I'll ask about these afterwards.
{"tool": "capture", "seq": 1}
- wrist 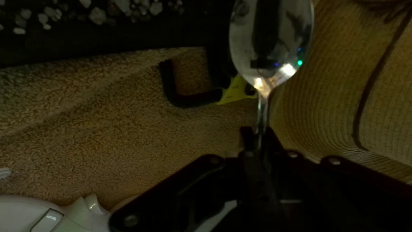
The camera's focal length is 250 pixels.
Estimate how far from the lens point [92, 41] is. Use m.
0.158
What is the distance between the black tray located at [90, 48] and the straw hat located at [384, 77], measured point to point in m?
0.202
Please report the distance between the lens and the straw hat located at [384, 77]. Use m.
0.181
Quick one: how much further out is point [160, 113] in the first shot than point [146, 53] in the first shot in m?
0.055
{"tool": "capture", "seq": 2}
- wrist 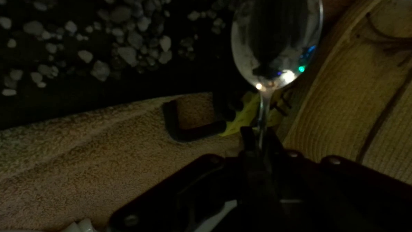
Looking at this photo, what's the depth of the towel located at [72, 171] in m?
0.199
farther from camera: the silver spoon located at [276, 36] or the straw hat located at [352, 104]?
straw hat
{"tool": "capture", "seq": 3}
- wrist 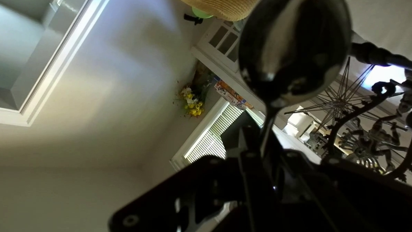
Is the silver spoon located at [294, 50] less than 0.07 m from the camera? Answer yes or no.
No.
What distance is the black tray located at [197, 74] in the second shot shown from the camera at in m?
0.152
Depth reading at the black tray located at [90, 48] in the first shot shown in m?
0.160
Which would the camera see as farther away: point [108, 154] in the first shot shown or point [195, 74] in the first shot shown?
point [108, 154] in the first shot shown
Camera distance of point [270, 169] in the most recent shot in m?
0.138
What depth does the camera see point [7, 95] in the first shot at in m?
0.172
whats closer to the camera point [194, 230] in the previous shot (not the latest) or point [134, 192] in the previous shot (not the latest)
point [194, 230] in the previous shot (not the latest)
